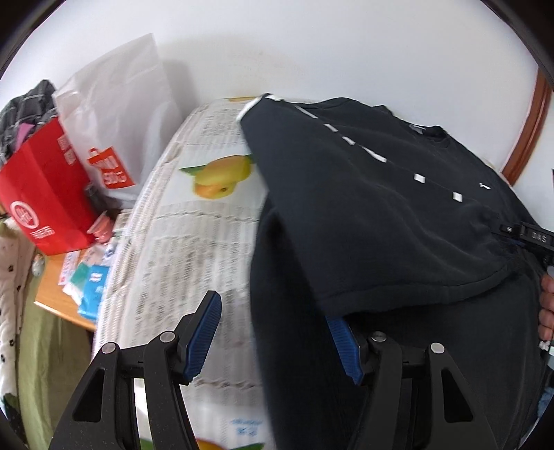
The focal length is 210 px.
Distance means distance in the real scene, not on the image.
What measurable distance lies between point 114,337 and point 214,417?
0.278ft

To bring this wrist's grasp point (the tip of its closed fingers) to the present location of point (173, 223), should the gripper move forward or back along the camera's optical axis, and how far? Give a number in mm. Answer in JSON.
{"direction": "forward", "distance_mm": 29}

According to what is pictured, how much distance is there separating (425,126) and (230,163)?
0.445 m

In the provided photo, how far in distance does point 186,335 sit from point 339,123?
0.301 m

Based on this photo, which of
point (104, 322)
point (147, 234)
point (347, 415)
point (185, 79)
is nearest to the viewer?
point (347, 415)

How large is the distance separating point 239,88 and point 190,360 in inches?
16.70

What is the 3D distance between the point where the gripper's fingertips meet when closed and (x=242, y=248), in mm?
43

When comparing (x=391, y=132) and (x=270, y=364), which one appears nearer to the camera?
(x=270, y=364)

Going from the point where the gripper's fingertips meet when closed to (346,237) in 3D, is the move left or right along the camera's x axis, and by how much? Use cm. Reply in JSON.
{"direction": "right", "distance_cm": 3.5}

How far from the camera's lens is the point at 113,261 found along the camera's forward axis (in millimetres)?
139

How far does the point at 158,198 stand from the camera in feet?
0.576

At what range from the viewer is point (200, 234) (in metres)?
0.155

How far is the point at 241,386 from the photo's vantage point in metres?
0.099

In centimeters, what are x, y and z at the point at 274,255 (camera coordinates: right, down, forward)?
(0.1, 0.9, 13.5)

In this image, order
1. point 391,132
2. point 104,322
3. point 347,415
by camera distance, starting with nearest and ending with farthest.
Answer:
1. point 347,415
2. point 104,322
3. point 391,132

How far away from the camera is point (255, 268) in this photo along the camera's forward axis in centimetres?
13.3

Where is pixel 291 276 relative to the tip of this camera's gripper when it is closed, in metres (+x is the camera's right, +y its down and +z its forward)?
(0.011, -0.013, -0.003)

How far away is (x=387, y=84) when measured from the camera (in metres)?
0.299

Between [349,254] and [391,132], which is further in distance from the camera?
[391,132]

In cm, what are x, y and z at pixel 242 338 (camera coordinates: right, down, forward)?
(-1.8, 5.8, 11.6)

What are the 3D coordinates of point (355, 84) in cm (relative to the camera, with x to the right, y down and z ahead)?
(16.1, -30.6, 31.2)

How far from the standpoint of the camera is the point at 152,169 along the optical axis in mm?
316

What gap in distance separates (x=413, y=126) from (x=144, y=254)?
0.493 m

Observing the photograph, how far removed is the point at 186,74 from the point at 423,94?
1.634 ft

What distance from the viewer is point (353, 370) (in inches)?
2.55

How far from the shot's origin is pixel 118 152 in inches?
10.23

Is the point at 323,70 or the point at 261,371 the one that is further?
the point at 323,70
